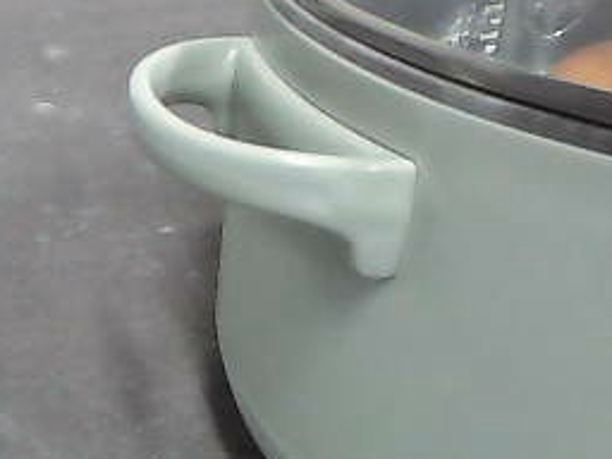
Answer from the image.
Find which of the spot at column 276, row 39 and the spot at column 163, row 264 lies farther from the camera. -> the spot at column 163, row 264
Find which of the spot at column 596, row 378 and the spot at column 254, row 89 lies farther from the camera. -> the spot at column 254, row 89
Find which of the spot at column 409, row 278 and the spot at column 70, row 307 lies farther from the camera. -> the spot at column 70, row 307
